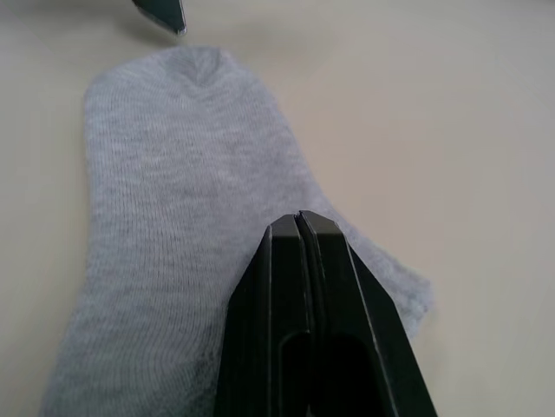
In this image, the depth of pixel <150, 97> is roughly 13.1 cm.
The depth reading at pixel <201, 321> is 7.9 cm.
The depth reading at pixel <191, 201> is 10.3 cm.
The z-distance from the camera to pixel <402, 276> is 9.9 cm.
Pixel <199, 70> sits 14.2 cm from the camera.
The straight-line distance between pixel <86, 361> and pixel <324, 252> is 5.4 cm.
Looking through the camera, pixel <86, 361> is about 7.0 cm away.
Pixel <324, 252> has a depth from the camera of 6.8 cm.
